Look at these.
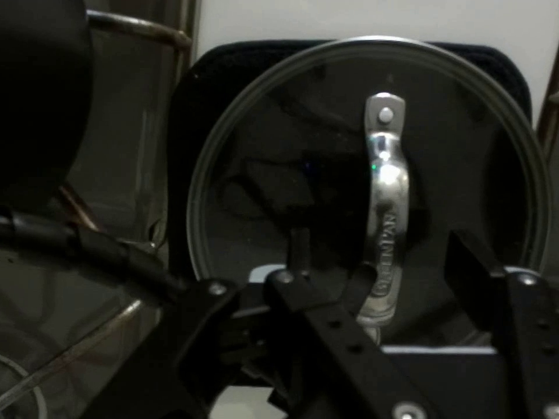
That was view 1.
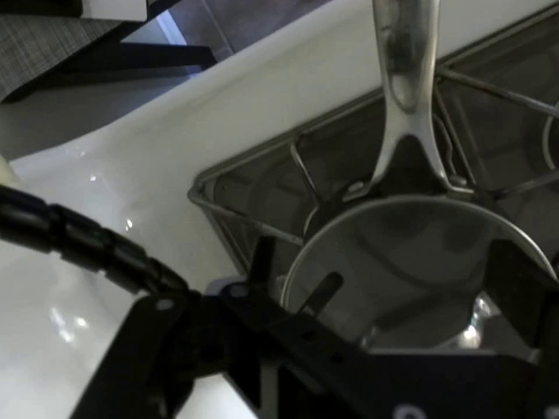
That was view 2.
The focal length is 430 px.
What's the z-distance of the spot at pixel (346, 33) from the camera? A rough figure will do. 32 centimetres
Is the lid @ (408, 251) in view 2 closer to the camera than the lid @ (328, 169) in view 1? nope
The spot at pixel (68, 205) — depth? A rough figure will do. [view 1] 19 centimetres
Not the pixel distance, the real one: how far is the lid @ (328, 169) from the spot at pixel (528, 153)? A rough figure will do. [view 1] 9 centimetres
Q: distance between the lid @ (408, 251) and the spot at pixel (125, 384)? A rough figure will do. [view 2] 20 centimetres
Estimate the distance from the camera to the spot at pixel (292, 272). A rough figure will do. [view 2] 26 centimetres
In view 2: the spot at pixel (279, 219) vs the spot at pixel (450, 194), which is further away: the spot at pixel (279, 219)
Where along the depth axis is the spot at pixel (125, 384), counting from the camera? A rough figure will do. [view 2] 8 centimetres
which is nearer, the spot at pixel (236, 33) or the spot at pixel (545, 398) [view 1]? the spot at pixel (545, 398)
